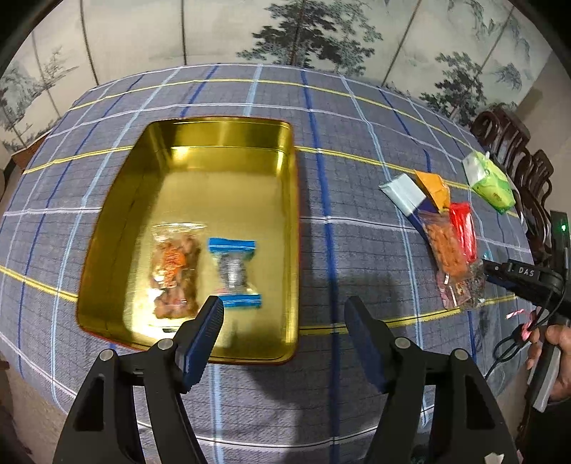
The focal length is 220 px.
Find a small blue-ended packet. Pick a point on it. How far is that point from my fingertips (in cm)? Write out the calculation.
Where the fingertips would meet: pixel (284, 299), depth ~ 13.1 cm
Small blue-ended packet: pixel (231, 255), depth ~ 18.0 cm
Ahead = object depth - fingertip depth = 18.0 - 13.1 = 4.9 cm
Right of the fingertips ~ -4.4 cm
Down from the fingertips ~ -2.4 cm
Straight-line distance = sqrt(ahead**2 + right**2 + down**2) = sqrt(4.9**2 + (-4.4)**2 + (-2.4)**2) = 7.0 cm
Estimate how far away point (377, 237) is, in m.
0.229
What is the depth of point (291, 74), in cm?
38.9
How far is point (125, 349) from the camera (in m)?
0.144
